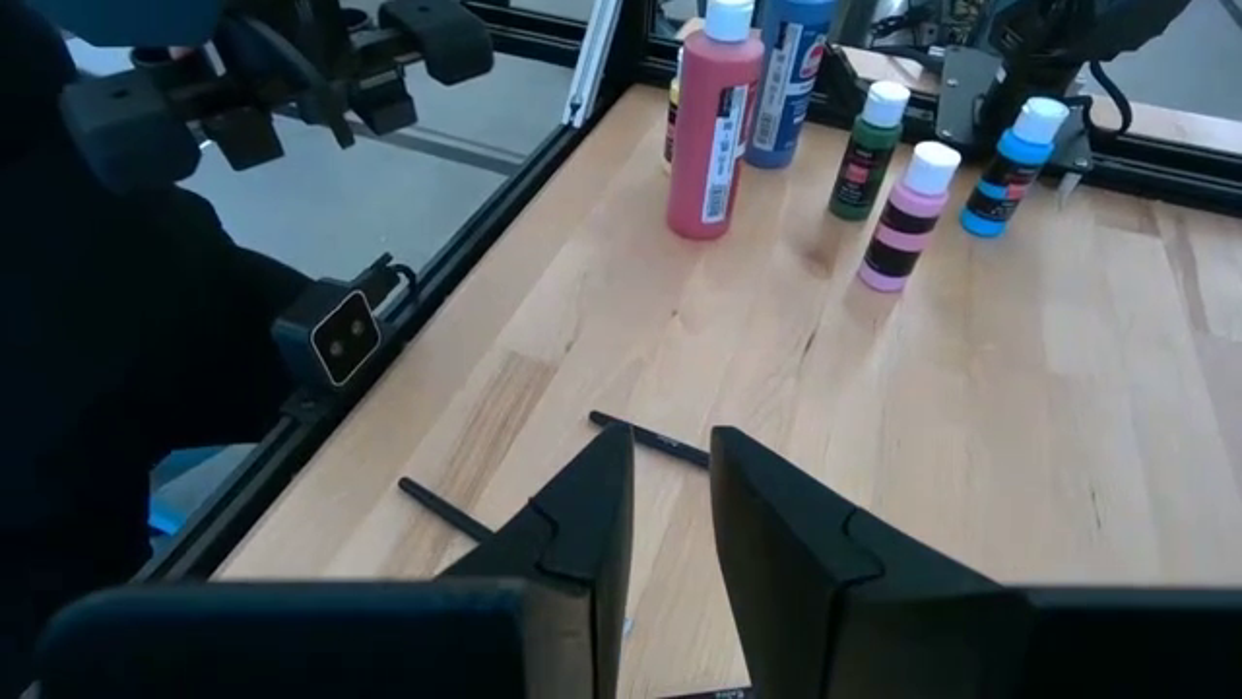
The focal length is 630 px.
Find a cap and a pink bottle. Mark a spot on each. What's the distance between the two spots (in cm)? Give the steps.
Cap: pixel (934, 164), depth ≈ 37.3 cm
Pink bottle: pixel (722, 61), depth ≈ 37.4 cm
Difference in the image plane ≈ 14.0 cm
Depth difference = 37.4 - 37.3 = 0.1 cm
Distance = √(difference in the image plane² + depth difference²) = √(14.0² + 0.1²) = 14.0 cm
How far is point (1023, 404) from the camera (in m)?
0.377
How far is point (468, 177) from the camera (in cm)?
197.1
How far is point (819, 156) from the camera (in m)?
0.559
